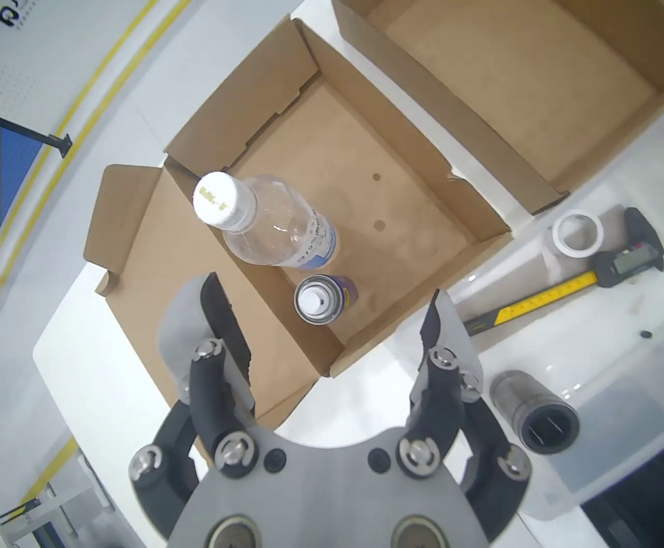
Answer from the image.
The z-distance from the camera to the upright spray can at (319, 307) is 198 mm.
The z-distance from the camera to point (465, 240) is 270 mm.
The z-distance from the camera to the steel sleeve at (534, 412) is 195 mm.
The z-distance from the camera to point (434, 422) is 69 mm.
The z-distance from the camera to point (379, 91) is 225 mm.
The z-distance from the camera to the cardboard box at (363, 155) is 294 mm.
